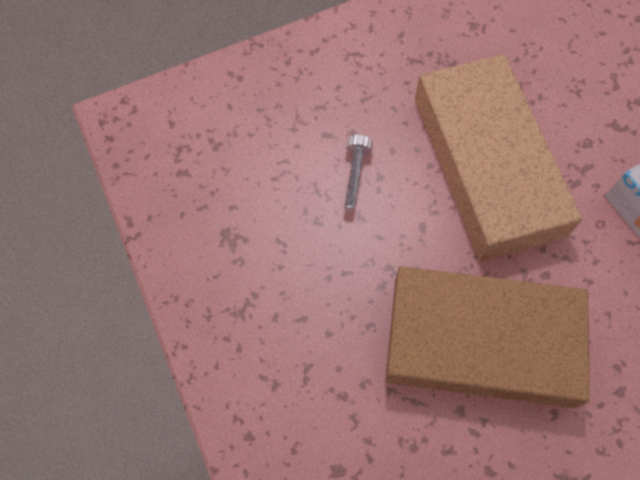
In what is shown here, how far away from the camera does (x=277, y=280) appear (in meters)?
0.34

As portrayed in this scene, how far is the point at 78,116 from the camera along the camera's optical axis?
14.99 inches

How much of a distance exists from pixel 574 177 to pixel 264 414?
8.11 inches

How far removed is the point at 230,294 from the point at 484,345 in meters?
0.13

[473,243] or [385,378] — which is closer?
[385,378]

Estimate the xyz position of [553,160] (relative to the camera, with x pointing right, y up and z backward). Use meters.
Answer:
(0.118, 0.040, -0.338)

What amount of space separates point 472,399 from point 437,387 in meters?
0.02

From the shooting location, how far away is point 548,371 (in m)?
0.30

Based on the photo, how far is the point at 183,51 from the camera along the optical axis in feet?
4.41

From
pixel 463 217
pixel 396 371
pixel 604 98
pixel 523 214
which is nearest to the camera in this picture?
pixel 396 371

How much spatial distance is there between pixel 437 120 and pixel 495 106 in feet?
0.10

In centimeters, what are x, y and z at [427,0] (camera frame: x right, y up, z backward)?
(6.6, 14.7, -40.9)

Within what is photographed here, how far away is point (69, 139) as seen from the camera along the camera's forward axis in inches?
49.98

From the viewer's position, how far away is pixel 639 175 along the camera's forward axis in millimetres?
330

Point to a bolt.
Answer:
(358, 152)

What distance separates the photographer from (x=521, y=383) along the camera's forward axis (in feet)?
0.98

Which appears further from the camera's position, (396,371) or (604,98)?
(604,98)

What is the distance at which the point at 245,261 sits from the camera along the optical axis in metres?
0.35
